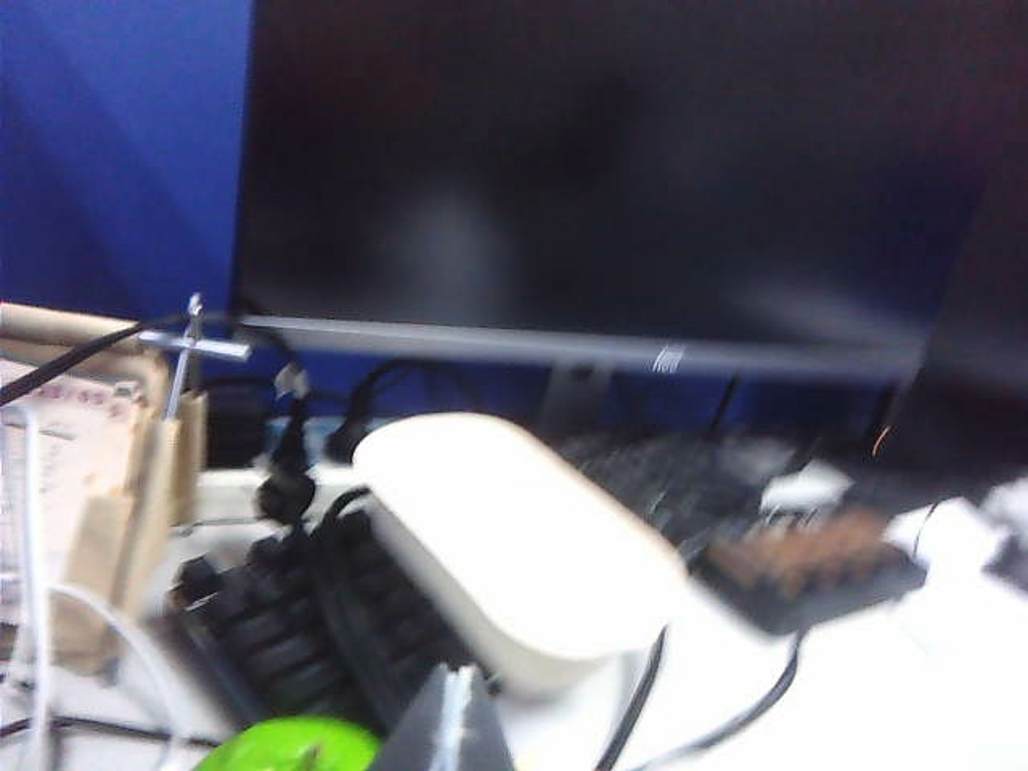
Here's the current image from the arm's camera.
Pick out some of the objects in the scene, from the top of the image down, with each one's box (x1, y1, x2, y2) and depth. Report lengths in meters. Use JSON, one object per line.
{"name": "black computer monitor", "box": [233, 0, 1028, 379], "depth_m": 0.526}
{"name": "silver metal cross", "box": [140, 292, 251, 419], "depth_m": 0.345}
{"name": "black cable", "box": [0, 313, 190, 406], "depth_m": 0.309}
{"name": "black cable", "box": [204, 315, 305, 371], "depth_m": 0.394}
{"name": "black cable", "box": [323, 358, 482, 463], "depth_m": 0.510}
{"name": "black cable", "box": [202, 374, 275, 392], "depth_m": 0.487}
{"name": "white cable", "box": [5, 403, 53, 771], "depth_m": 0.318}
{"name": "white plastic container", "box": [353, 413, 686, 696], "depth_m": 0.386}
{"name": "black keyboard", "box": [169, 511, 474, 731], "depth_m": 0.335}
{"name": "white cable", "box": [50, 585, 186, 771], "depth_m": 0.331}
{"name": "black cable", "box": [596, 626, 667, 771], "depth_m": 0.373}
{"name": "black cable", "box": [631, 631, 805, 771], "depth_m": 0.390}
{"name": "black cable", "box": [0, 715, 223, 749], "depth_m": 0.305}

